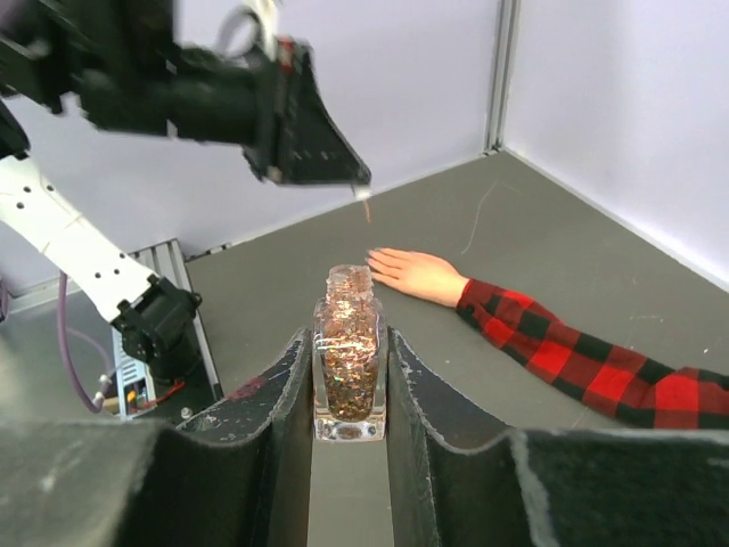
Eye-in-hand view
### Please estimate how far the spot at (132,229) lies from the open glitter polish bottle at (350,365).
About 0.802 m

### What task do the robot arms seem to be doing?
They seem to be painting the nails of a fake hand with glitter polish.

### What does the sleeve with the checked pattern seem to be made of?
Fabric

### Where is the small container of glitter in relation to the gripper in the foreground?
It is held between the gripper's two fingers.

